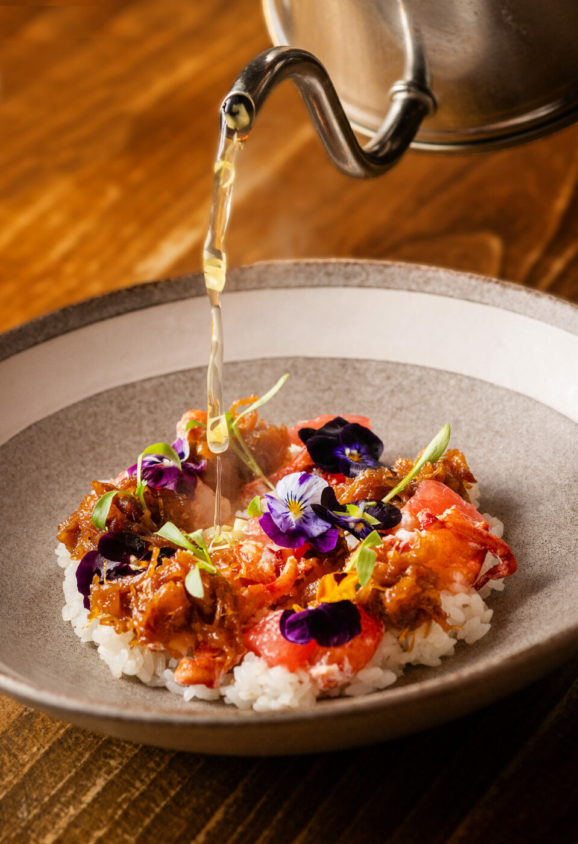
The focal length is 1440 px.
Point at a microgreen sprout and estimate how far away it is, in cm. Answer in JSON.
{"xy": [238, 436], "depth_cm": 53.2}
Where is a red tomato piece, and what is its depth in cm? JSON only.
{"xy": [312, 652], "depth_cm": 45.0}
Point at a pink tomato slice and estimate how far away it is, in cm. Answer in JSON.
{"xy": [440, 501], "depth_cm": 49.2}
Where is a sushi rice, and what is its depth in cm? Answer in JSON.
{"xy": [278, 677], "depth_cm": 44.2}
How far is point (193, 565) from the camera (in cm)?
46.7
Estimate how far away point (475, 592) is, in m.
0.478
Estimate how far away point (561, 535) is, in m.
0.496
